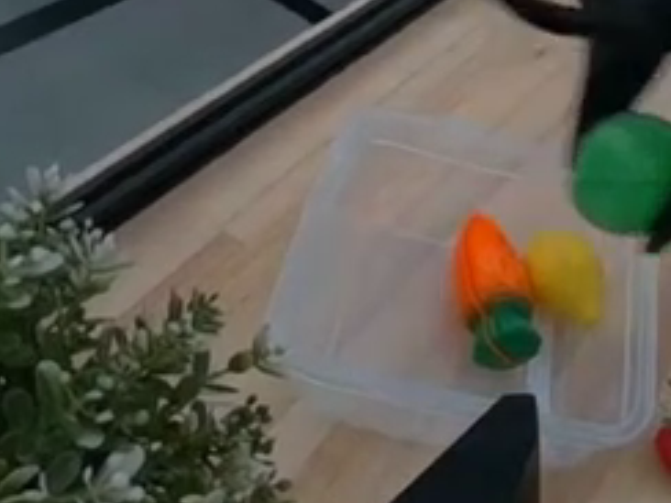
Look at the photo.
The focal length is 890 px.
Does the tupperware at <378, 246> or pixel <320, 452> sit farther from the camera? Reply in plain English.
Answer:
Looks like the tupperware at <378, 246>.
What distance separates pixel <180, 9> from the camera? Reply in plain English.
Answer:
Its depth is about 222 cm.
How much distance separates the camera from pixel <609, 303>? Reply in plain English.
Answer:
Roughly 49 cm.
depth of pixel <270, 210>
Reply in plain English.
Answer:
Somewhere near 51 cm.
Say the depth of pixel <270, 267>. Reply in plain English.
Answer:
49 cm, roughly.
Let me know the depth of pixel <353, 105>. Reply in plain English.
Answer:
Its depth is about 59 cm.
